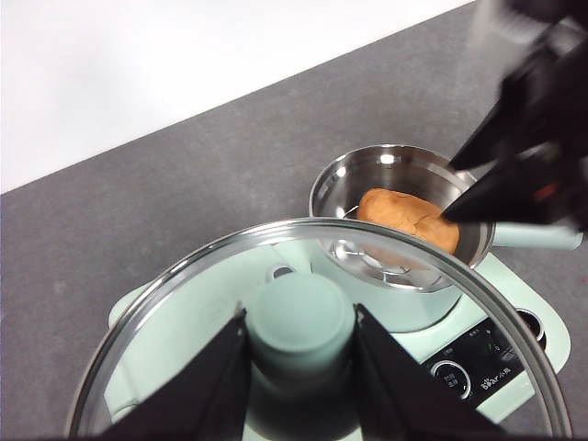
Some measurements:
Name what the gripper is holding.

The knob of a clear lid

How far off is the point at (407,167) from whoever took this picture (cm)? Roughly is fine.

41

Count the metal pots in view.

One

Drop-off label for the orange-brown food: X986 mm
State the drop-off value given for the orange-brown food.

The drop-off value for the orange-brown food is X986 mm.

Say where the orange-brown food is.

The orange-brown food is in the shiny metal pot.

